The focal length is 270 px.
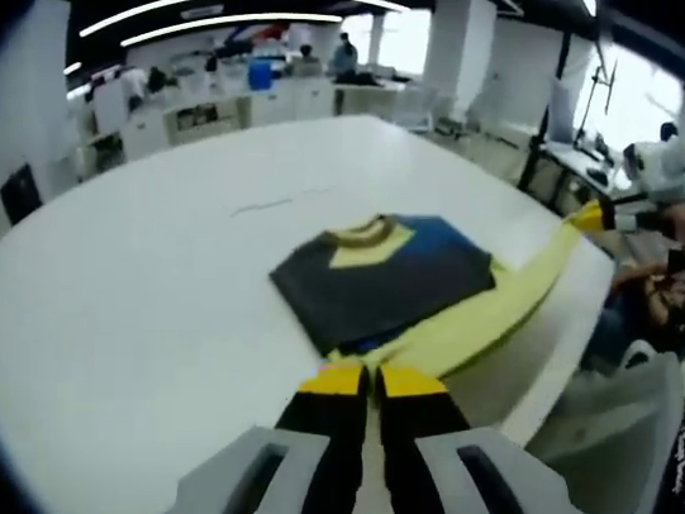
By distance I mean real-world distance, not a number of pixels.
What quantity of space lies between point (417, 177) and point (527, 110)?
4.347m

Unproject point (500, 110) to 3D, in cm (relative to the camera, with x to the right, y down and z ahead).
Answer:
(266.4, -253.4, 354.2)

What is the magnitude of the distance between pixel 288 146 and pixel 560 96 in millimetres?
953

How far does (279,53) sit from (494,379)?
6730mm

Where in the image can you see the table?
(118, 296)

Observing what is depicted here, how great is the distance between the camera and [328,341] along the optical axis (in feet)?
0.959

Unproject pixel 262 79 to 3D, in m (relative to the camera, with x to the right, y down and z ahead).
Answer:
(-0.748, -1.557, 1.936)

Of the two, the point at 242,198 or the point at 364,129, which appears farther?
the point at 364,129

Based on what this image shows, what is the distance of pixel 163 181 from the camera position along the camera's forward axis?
606 millimetres

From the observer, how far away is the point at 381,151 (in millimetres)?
779

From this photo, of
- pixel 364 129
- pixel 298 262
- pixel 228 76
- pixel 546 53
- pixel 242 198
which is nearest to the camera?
pixel 298 262

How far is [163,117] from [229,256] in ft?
6.713

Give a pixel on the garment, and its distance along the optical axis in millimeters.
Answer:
[390,286], 363 millimeters

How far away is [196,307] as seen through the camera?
1.074 feet

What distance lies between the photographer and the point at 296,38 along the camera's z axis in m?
4.623

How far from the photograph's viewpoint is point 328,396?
89 millimetres

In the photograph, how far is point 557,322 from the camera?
1.026 ft

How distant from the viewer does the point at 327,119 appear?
1.063 metres

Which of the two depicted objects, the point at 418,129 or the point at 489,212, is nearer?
the point at 489,212
